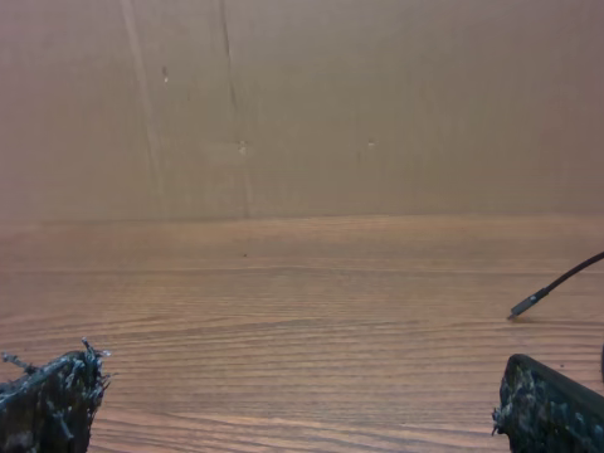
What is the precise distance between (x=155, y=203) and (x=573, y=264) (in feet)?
1.964

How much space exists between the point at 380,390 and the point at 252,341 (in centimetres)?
13.0

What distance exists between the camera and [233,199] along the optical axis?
653 mm

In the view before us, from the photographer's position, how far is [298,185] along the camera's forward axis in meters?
0.629

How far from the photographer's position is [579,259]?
18.49 inches

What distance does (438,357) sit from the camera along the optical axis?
351 mm

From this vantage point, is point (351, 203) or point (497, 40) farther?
point (351, 203)

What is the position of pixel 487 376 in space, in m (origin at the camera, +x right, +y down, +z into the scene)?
(0.150, 0.122, 0.328)

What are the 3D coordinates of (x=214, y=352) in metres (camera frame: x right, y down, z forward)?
(-0.081, 0.118, 0.381)

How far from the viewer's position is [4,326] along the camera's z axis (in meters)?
0.444

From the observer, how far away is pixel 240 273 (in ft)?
1.661

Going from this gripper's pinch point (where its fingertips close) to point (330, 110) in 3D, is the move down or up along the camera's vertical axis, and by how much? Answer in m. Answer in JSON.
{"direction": "up", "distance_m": 0.200}

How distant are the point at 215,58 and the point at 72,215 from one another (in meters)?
0.378

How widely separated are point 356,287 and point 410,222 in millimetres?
187

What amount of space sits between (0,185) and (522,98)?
83.7cm

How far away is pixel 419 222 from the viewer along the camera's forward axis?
59.7 cm

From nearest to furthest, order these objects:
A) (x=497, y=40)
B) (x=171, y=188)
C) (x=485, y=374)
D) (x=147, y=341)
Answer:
(x=485, y=374), (x=147, y=341), (x=497, y=40), (x=171, y=188)

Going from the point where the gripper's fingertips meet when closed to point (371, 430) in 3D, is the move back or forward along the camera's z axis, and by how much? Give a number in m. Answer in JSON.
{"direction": "forward", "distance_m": 0.198}

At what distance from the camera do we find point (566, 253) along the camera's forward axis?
486 millimetres

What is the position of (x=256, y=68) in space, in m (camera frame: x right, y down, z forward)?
(-0.064, -0.221, 0.569)

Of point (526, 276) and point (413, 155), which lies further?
point (413, 155)

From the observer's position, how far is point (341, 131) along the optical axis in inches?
23.14

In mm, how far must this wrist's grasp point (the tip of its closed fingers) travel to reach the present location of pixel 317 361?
278

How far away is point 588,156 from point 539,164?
0.063m

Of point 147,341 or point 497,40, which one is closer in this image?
point 147,341

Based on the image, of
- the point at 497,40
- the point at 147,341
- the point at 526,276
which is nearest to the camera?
the point at 147,341

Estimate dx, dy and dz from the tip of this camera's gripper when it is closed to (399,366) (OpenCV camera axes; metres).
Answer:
(0.082, 0.084, 0.250)
